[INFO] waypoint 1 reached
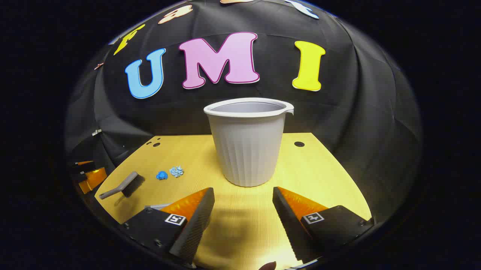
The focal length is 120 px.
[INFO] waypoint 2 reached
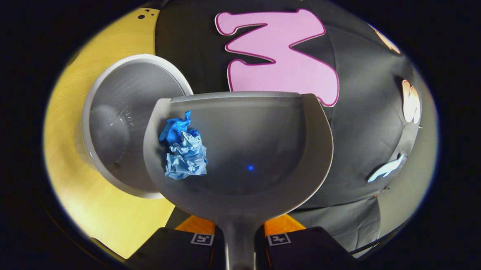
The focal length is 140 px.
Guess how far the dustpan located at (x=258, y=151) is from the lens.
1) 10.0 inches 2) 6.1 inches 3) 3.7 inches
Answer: 2
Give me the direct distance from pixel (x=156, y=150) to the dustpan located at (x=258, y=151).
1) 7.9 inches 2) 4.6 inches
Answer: 2
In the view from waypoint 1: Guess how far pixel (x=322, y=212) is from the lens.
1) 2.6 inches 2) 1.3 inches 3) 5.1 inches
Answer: 1
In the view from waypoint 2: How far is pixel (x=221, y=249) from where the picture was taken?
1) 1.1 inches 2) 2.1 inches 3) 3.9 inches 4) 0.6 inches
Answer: 2
